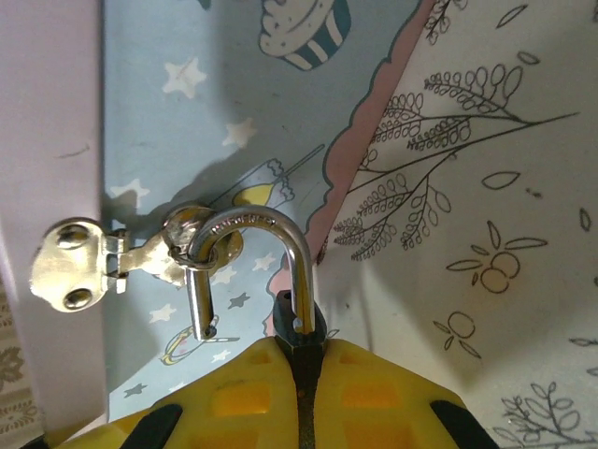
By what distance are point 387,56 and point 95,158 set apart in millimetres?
61

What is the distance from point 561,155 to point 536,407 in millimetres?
44

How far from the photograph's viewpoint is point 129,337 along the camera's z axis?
0.304 feet

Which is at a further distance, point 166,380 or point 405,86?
point 166,380

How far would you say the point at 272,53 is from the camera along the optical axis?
6.9 cm

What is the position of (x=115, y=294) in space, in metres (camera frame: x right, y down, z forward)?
(-0.043, 0.016, 0.084)

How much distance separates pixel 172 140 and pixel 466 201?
5.9 centimetres

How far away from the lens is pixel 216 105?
7.1 cm

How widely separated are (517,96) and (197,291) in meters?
0.077

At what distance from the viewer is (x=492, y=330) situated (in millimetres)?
70

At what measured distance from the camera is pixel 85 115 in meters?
0.060

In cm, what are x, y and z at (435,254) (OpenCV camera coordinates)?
(2.9, 0.7, 7.8)

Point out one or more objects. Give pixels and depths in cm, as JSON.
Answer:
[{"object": "pale blue tin", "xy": [177, 130], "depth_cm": 7.0}, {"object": "hasp", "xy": [86, 267], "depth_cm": 7.3}]

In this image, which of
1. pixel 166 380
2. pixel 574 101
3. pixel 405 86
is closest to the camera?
pixel 574 101

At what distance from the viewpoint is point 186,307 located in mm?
97

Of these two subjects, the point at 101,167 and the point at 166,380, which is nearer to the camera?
the point at 101,167

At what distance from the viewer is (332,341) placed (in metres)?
0.089

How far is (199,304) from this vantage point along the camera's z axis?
89mm
